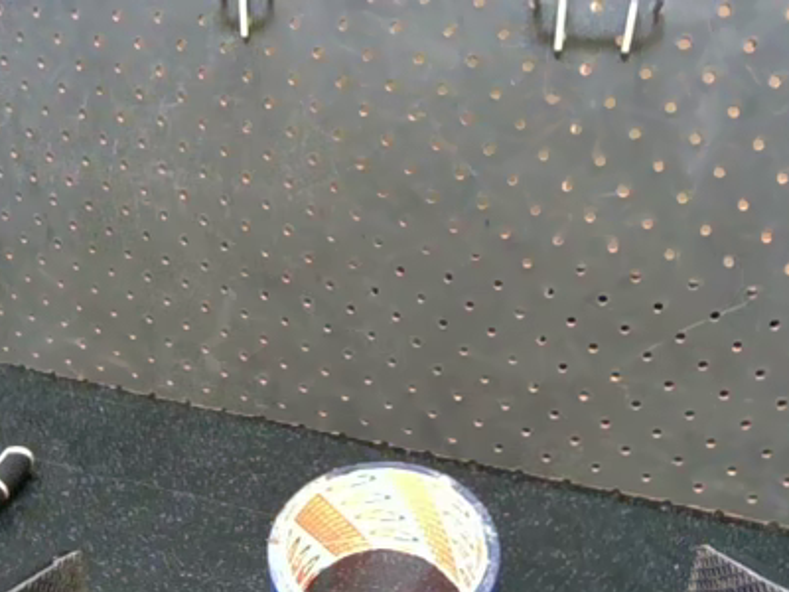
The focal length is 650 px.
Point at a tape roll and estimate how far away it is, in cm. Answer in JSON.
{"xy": [373, 510], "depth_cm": 27.4}
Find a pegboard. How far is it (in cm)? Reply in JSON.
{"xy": [636, 275], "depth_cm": 31.2}
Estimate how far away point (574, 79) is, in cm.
29.1
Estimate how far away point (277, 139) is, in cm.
34.0
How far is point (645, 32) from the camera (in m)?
0.28
